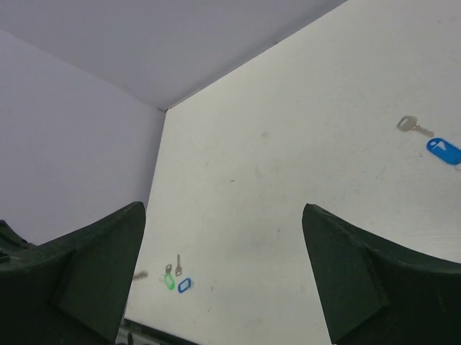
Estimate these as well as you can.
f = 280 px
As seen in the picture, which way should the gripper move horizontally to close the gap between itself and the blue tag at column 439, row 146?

right

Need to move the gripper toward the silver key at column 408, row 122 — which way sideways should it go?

right

